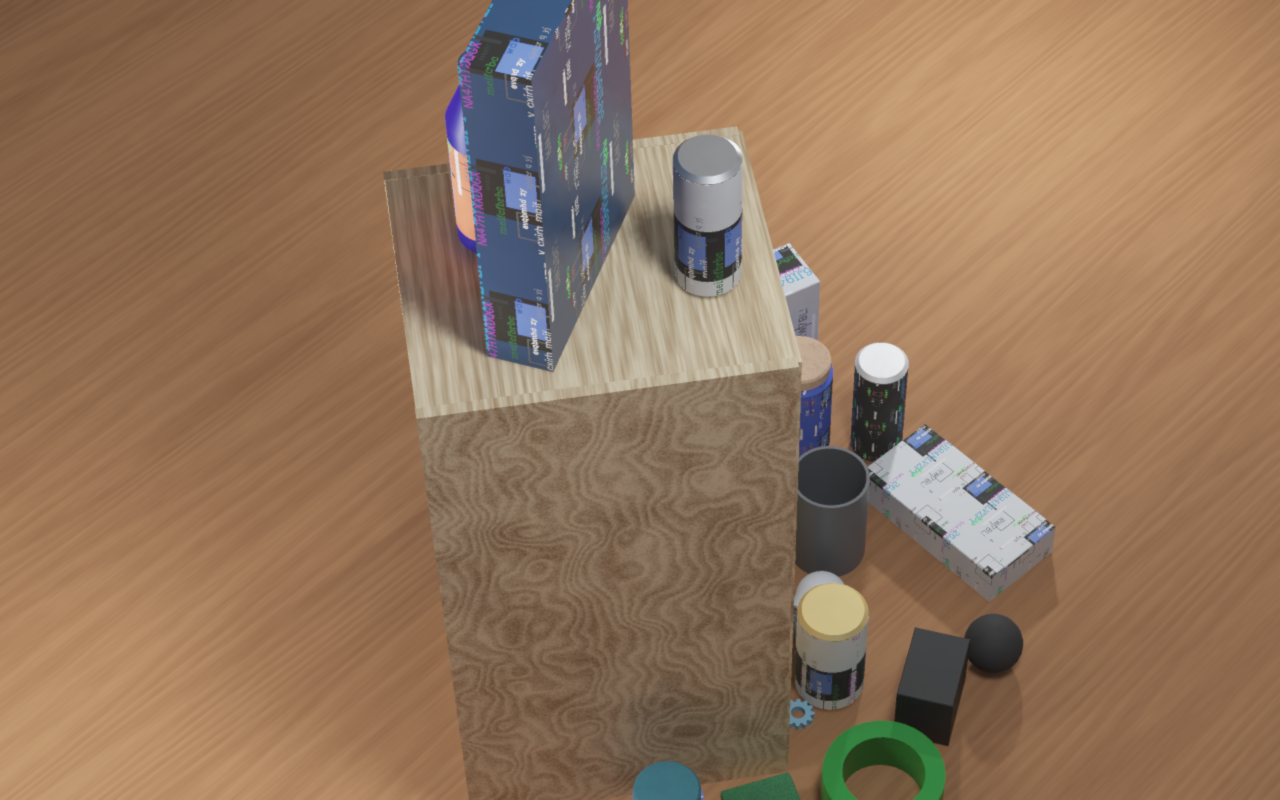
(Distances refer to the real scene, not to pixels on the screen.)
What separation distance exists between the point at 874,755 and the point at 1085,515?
1.213ft

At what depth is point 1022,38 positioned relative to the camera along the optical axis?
315.8 centimetres

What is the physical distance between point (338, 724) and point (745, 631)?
457 millimetres

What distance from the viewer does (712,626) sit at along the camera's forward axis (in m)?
2.325

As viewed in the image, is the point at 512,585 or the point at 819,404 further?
the point at 819,404

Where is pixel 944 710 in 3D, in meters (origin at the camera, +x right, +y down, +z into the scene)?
(0.282, 0.287, 2.494)

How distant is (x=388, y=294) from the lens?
292.3 cm

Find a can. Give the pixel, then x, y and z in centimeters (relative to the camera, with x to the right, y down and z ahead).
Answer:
(831, 645), at (17.6, 22.6, 248.1)

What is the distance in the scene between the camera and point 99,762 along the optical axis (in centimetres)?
254.9

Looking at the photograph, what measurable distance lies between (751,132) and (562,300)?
41.57 inches

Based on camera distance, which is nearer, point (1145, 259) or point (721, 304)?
point (721, 304)

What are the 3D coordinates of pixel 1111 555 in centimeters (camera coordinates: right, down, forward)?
(46.8, 15.4, 267.6)

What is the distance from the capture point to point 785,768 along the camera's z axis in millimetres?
2520

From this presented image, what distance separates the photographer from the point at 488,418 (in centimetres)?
206.6

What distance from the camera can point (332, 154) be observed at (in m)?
3.063

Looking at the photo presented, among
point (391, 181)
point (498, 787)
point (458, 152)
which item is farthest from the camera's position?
point (498, 787)

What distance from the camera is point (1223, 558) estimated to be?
105.14 inches

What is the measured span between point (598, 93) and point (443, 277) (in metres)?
0.223
